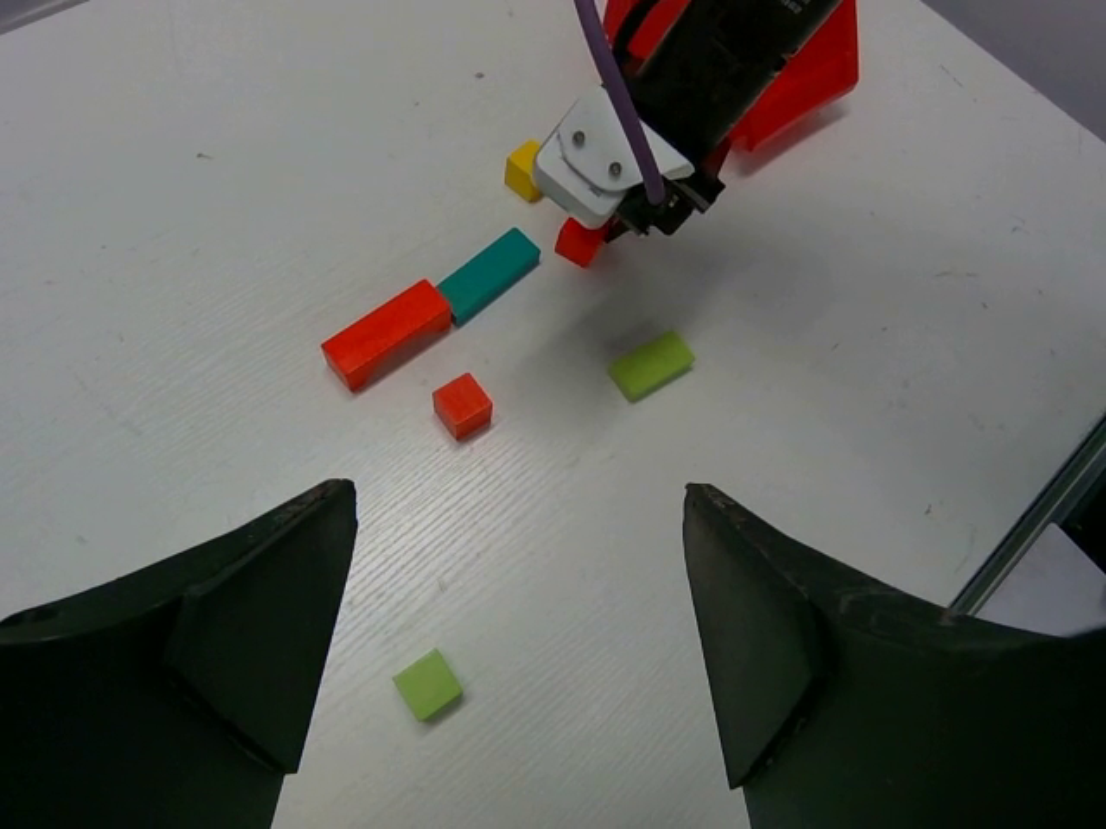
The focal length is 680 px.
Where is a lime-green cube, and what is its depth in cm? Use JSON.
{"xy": [427, 686], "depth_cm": 33.7}
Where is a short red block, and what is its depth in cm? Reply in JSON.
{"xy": [398, 329], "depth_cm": 39.6}
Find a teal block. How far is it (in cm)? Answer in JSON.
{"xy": [477, 284], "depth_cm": 42.7}
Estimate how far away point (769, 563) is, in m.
0.094
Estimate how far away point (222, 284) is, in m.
0.418
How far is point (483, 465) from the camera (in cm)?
39.6
